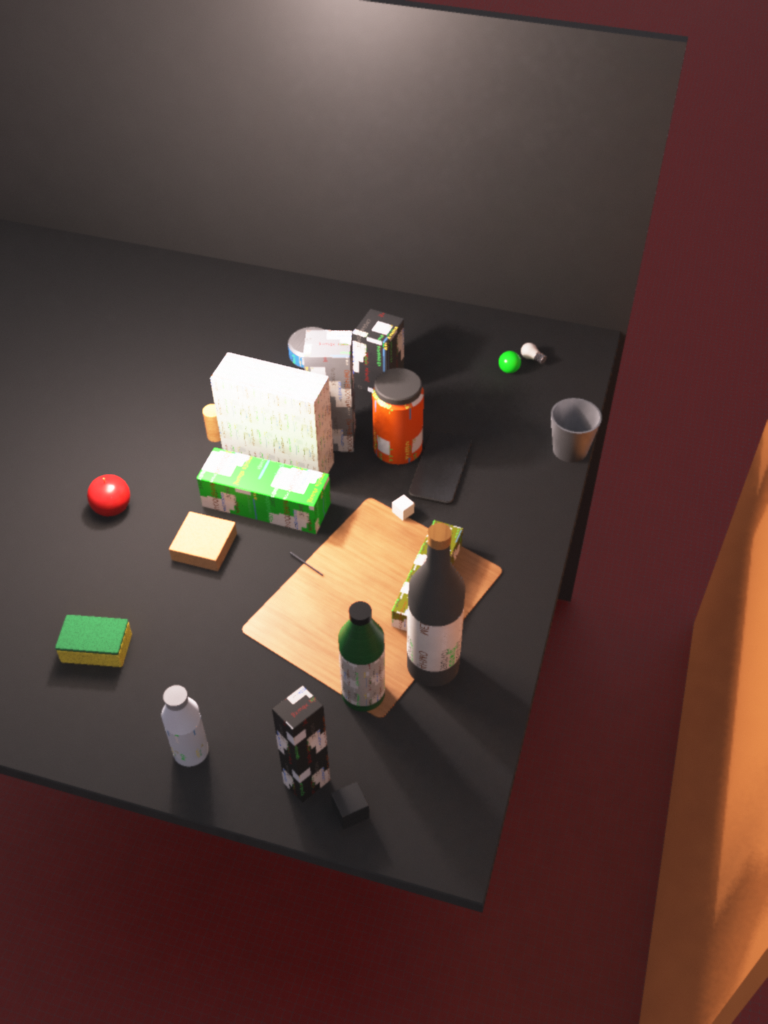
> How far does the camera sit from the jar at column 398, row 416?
Approx. 5.8 feet.
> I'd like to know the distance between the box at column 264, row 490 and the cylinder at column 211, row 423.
Approx. 0.7 feet.
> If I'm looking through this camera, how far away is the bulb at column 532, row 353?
Approx. 6.6 feet.
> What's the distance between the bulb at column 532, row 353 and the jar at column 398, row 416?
Approx. 1.2 feet.
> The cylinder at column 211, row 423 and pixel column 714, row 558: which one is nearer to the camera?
The cylinder at column 211, row 423.
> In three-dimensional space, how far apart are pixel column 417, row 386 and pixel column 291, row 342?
Approx. 1.2 feet.
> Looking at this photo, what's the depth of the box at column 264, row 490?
Approx. 5.7 feet.
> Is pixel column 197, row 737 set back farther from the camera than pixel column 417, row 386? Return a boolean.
False
